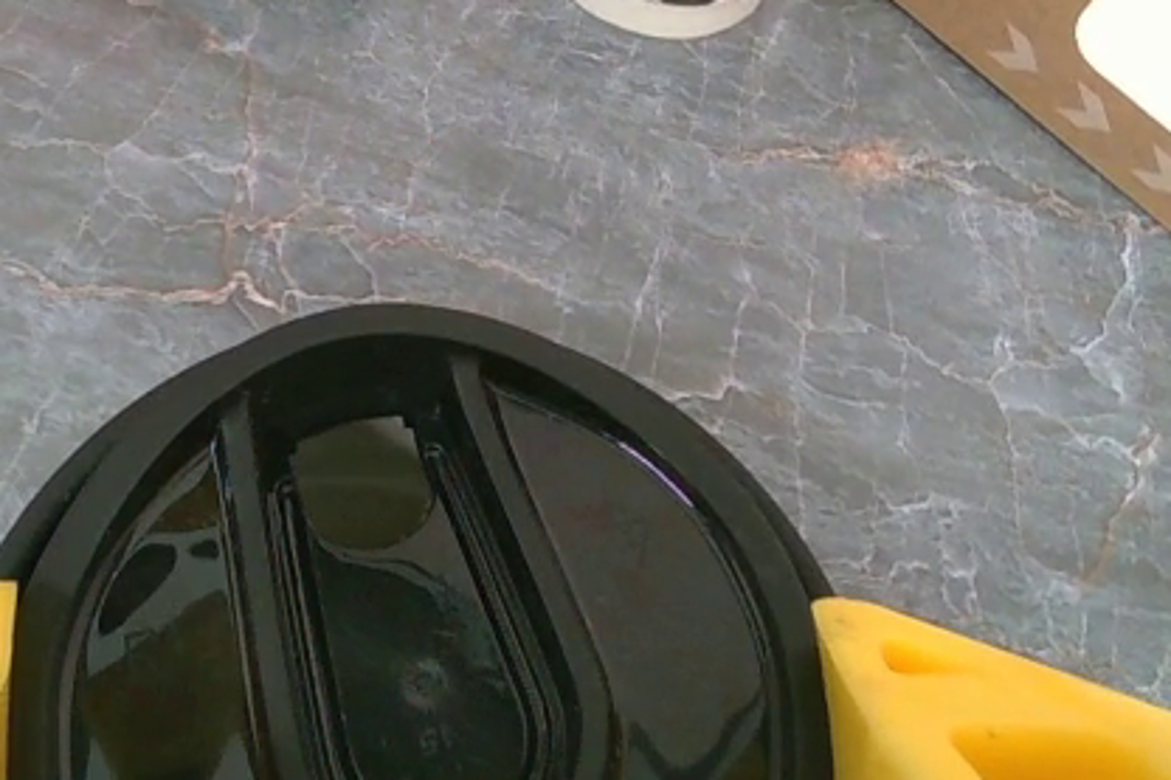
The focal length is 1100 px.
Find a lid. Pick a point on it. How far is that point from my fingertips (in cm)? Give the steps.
Where the fingertips would meet: pixel (443, 661), depth ≈ 9.3 cm
Lid: pixel (412, 629), depth ≈ 9.5 cm
Ahead = object depth - fingertip depth = 9.5 - 9.3 = 0.2 cm
Right of the fingertips ≈ -0.3 cm
Down from the fingertips ≈ -0.2 cm
Straight-line distance = √(ahead² + right² + down²) = √(0.2² + (-0.3)² + (-0.2)²) = 0.4 cm
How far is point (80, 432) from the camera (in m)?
0.218
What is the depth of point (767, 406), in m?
0.229
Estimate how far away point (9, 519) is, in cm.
20.8
